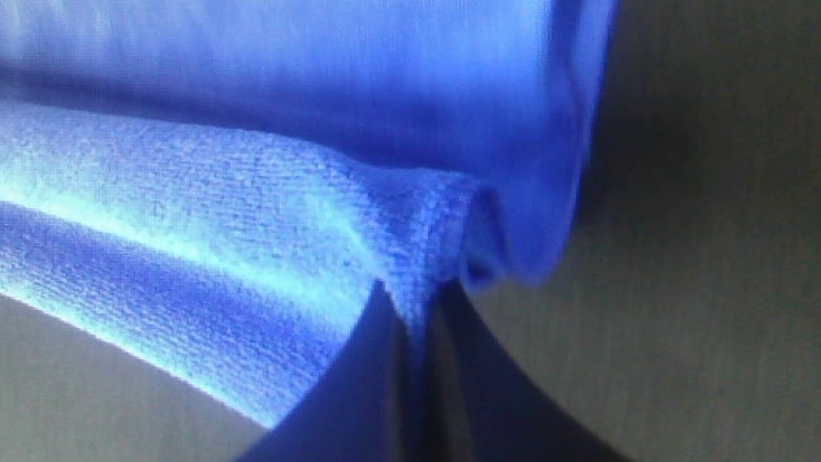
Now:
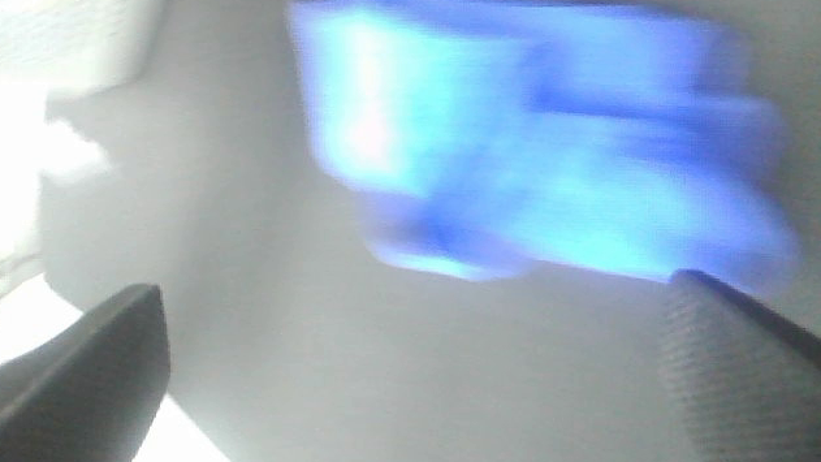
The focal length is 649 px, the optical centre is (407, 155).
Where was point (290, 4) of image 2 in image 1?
out of view
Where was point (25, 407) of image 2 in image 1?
on the gripper
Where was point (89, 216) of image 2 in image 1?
out of view
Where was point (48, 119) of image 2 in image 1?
out of view
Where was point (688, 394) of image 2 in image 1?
moved
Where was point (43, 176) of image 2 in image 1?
out of view
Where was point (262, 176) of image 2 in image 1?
out of view
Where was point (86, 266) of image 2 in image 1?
out of view
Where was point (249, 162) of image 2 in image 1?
out of view
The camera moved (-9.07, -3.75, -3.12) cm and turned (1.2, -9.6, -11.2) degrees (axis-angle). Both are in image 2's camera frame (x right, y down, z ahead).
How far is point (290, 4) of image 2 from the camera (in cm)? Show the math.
Same point in image 1: out of view, so can't triangulate
Depth by eye ≈ 37.7 cm
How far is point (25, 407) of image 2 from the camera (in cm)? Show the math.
Same point in image 1: it moves with the camera, so can't triangulate
Depth by eye ≈ 7.9 cm
